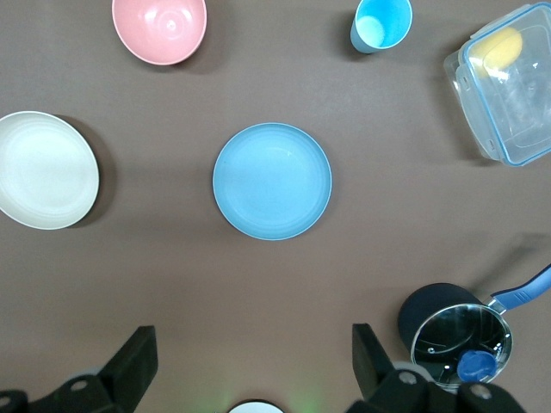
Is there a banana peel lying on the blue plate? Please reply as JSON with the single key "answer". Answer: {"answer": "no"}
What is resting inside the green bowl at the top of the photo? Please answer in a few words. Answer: The bowl is pink, and it appears empty.
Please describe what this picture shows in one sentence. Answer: A robot's gripper is seen from above a greyish-brown surface holding several dishes, a cup, a lidded clear container and a pot with a handle.
Can you tell if the spot at pixel (275,100) is closer to the camera than the spot at pixel (182,382)? Return a boolean. Answer: true
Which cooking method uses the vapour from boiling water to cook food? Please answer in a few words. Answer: Steaming
How much distance separates the camera from the spot at pixel (175,246)? A rough figure will do. Say it as you would aloud. Answer: five hundred ninety-five millimetres
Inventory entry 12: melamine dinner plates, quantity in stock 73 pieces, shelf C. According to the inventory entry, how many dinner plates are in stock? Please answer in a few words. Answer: 73 pieces
Not the pixel distance, the real one: how far is the blue plate at (272,181) from the spot at pixel (302,307)? A rough figure will do. Say it as you would aloud. Answer: two hundred forty-two millimetres
